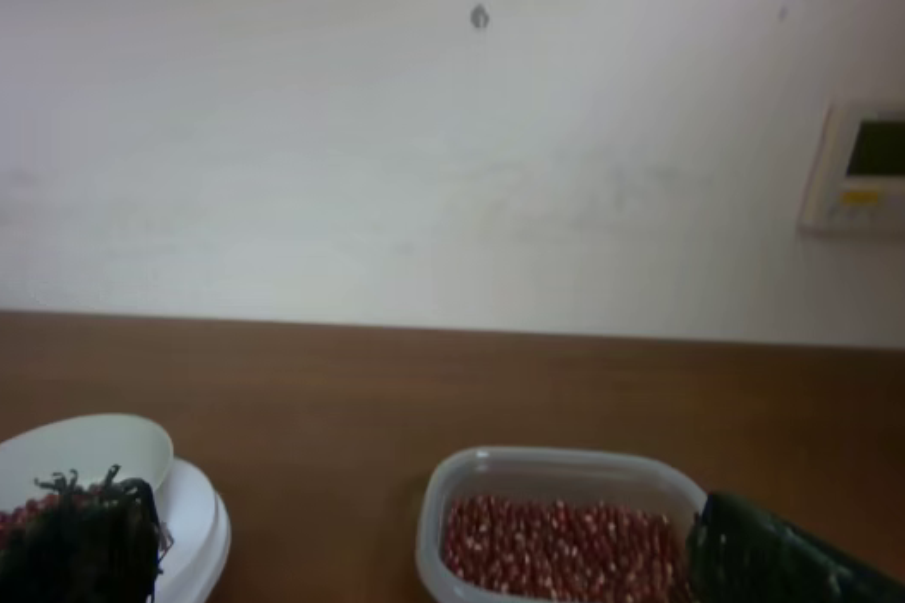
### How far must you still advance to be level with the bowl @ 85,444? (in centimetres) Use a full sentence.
The bowl @ 85,444 lies ahead of the gripper tips, along the gripper axis, by 21.7 centimeters.

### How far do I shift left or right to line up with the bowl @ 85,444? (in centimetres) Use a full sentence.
The TCP must translate sideways to align with the bowl @ 85,444, by 22.8 centimeters to the left.

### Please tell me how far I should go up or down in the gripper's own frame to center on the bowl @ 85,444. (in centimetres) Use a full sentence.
The up/down offset of the bowl @ 85,444 from the tool axis, in the gripper frame, is 15.9 centimeters down.

